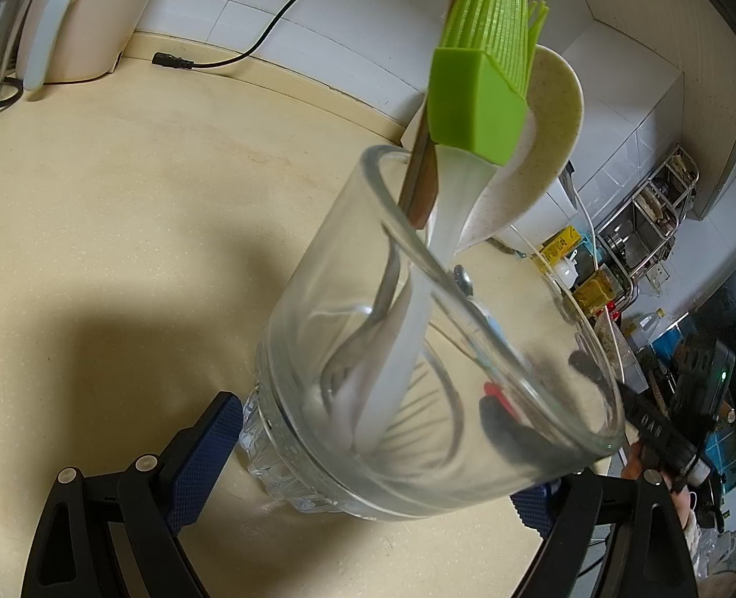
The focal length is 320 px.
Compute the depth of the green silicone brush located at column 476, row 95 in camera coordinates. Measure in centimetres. roughly 4.4 cm
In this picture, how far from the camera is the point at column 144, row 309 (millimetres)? roughly 117 mm
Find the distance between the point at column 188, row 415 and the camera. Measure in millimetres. roughly 103 mm
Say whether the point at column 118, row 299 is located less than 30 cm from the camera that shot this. yes
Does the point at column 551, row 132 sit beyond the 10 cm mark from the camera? no
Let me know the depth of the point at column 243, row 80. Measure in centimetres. roughly 38.4 cm
